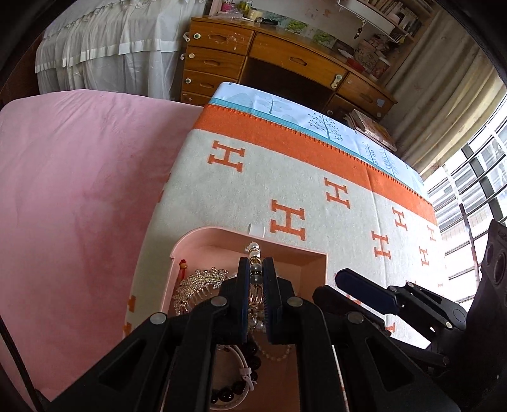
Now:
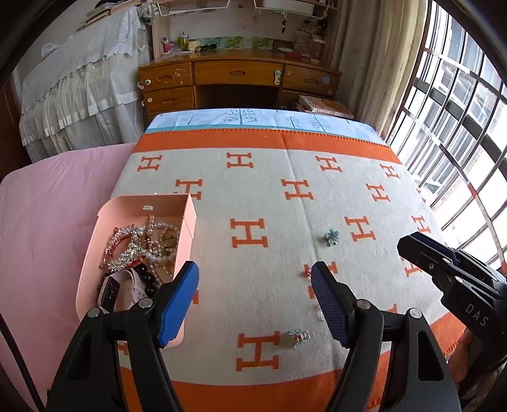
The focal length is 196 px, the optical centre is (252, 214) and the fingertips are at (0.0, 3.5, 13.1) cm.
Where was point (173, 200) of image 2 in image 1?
[298, 253]
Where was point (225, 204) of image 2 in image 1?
[330, 253]
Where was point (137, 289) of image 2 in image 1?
[250, 377]
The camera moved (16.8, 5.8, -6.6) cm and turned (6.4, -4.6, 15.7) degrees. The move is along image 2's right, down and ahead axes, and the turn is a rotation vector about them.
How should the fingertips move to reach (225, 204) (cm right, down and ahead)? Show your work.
Match in image 1: (330, 253)
Lens distortion: small
Without the rotation = (330, 253) rotated by (-6.4, 4.6, -15.7) degrees = (362, 252)
Disparity in x = 362 - 225 = 137 px
Pixels from centre = 362 - 252 = 110 px
Depth = (focal length * move right - pixels from centre * move ahead) / disparity = (196 * 16.8 - 110 * (-6.6)) / 137 = (3292.8 - (-726)) / 137 = 4018.8 / 137 = 29.3 cm
Right of the camera = (x - centre x) * depth / focal length = (225 - 252) * 29.3 / 196 = -4.0 cm
Down from the camera = (y - centre y) * depth / focal length = (204 - 214) * 29.3 / 196 = -1.5 cm
From the fingertips = (right, down, depth) - fingertips = (-4.0, -1.5, 29.3) - (0.0, 3.5, 13.1) = (-4.0, -5.0, 16.2) cm
Between the fingers? no
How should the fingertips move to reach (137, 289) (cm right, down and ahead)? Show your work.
Match in image 1: (250, 377)
Lens distortion: too large to triangulate
Depth by eye: about 17.3 cm
Right of the camera: about -12.3 cm
Down from the camera: about 8.0 cm
From the fingertips = (right, down, depth) - fingertips = (-12.3, 8.0, 17.3) - (0.0, 3.5, 13.1) = (-12.3, 4.5, 4.2) cm
Between the fingers? no
